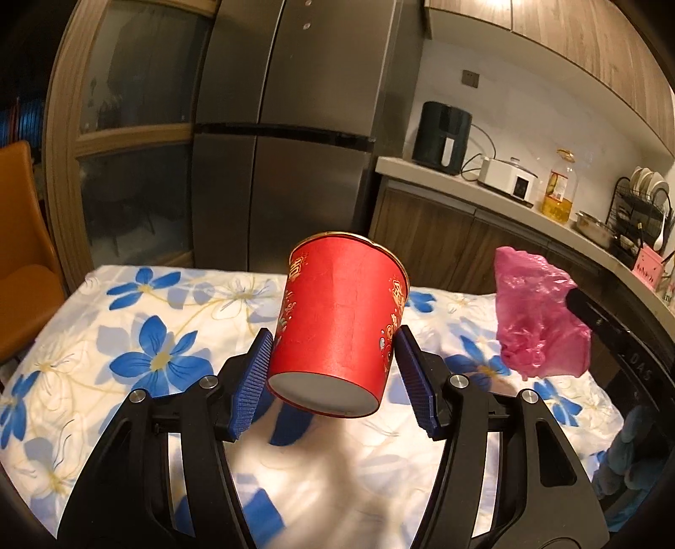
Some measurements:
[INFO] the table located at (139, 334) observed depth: 7.4 inches
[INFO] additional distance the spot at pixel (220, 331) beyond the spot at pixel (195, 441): 7.0 inches
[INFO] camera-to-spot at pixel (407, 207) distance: 30.5 inches
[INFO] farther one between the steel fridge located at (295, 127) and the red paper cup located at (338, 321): The steel fridge
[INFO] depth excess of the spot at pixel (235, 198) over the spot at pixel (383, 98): 9.4 inches
